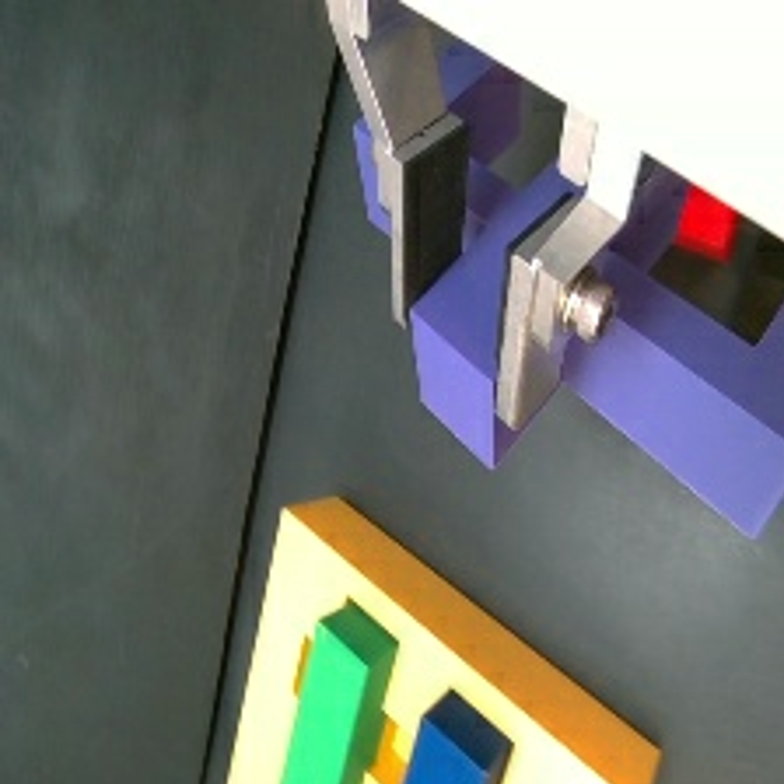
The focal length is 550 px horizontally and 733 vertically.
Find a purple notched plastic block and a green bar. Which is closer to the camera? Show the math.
Purple notched plastic block: at (736, 421), depth ≈ 13.9 cm
Green bar: at (337, 733), depth ≈ 28.7 cm
Depths: 13.9 < 28.7
Closer to the camera: purple notched plastic block
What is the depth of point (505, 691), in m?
0.272
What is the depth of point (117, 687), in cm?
42.8
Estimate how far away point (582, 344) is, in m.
0.164
